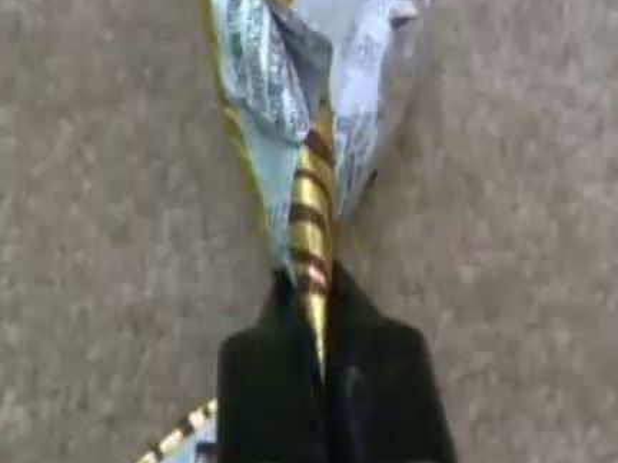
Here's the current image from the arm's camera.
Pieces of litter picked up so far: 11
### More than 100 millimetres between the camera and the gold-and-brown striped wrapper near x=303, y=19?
yep

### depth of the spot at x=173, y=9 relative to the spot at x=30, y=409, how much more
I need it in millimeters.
52 millimetres

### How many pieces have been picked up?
11 pieces

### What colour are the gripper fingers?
The gripper fingers are black.

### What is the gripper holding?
The gripper is holding a crumpled wrapper.

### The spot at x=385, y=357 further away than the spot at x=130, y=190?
nope

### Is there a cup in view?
No, there is no cup in view.

